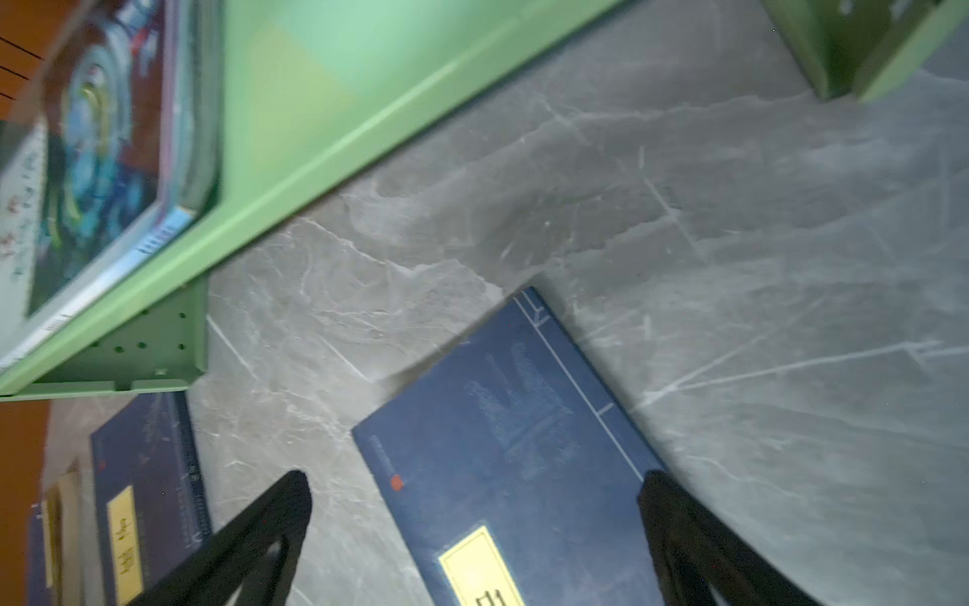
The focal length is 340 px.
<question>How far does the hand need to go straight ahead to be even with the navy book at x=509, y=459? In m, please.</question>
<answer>0.061 meters</answer>
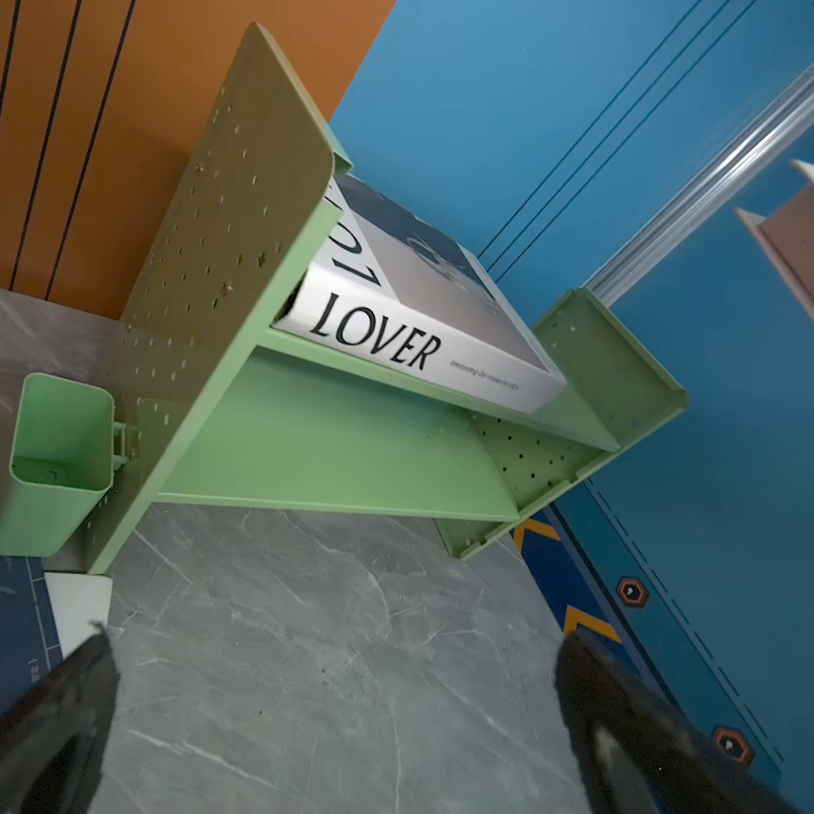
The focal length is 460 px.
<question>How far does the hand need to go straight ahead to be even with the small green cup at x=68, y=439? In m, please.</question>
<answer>0.271 meters</answer>
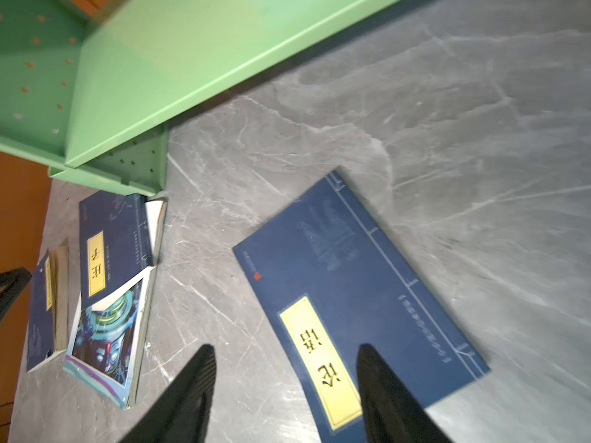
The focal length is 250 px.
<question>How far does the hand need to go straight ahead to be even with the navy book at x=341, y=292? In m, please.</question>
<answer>0.106 meters</answer>
